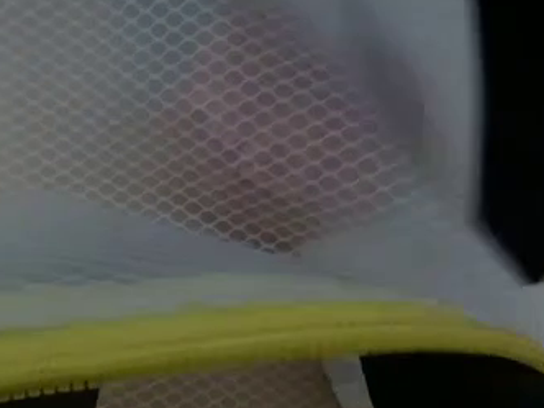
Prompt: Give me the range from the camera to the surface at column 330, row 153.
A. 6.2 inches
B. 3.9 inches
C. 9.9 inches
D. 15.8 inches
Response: A

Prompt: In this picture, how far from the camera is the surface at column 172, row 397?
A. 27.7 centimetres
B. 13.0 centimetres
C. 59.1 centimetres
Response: B

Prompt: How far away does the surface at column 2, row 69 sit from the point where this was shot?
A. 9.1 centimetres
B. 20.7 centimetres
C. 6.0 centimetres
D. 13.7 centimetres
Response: D

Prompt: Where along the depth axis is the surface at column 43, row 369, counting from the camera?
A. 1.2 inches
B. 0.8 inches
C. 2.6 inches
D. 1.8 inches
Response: C

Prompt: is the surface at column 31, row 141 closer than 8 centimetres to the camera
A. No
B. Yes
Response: A

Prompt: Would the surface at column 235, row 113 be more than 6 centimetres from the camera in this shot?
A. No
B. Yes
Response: B

